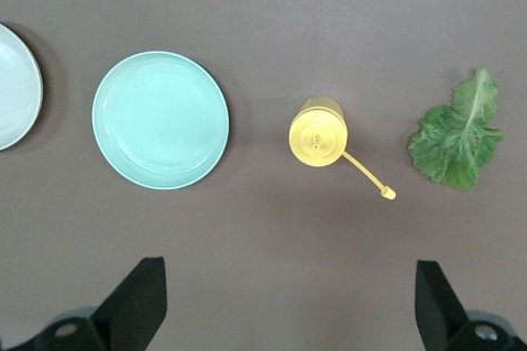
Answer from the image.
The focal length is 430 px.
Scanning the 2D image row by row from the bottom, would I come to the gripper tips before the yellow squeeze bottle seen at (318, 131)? yes
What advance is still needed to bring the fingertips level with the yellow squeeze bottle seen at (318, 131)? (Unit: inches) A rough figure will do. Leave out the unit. 11
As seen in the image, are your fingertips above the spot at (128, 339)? yes
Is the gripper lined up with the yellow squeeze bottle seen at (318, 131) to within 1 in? yes
